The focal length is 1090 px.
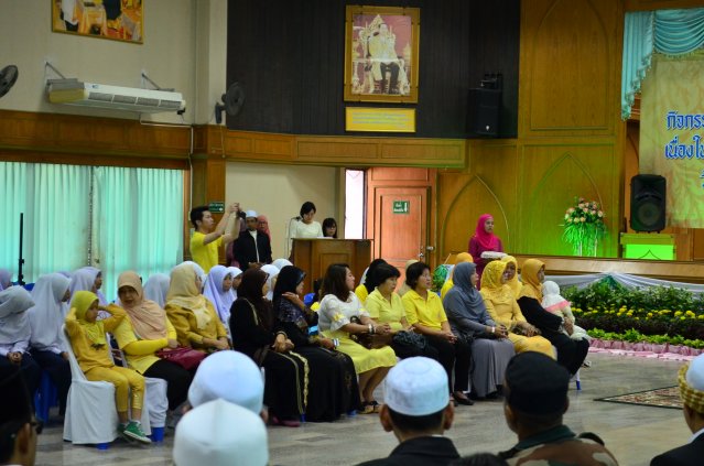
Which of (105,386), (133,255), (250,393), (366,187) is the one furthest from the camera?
(366,187)

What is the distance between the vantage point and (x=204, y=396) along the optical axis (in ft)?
8.88

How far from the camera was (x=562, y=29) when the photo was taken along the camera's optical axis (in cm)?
1591

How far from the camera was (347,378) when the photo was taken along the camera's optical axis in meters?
8.24

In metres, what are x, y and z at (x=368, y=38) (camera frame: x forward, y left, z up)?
(16.02, -0.24, 2.86)

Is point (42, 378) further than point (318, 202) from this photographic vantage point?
No

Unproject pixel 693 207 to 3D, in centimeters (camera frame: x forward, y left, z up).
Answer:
(1516, -475, 35)

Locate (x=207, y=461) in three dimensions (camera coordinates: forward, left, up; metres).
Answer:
(2.00, 0.27, -0.42)

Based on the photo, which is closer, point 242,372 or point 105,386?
point 242,372

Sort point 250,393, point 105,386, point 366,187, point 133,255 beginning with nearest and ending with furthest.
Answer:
point 250,393, point 105,386, point 133,255, point 366,187

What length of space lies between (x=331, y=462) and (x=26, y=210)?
7.53 meters

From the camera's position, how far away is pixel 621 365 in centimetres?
1150

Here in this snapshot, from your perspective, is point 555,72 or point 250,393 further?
point 555,72

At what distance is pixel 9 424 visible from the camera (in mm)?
2266

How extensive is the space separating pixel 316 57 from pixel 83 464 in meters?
10.2

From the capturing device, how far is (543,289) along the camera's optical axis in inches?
401

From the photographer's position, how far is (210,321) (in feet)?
26.5

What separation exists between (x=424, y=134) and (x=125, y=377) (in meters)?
9.77

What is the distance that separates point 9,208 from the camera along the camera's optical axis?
1285 centimetres

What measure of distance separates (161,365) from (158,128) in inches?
286

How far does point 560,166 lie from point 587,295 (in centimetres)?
284

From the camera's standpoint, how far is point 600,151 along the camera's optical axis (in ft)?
51.1

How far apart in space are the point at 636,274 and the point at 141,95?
6.64 metres
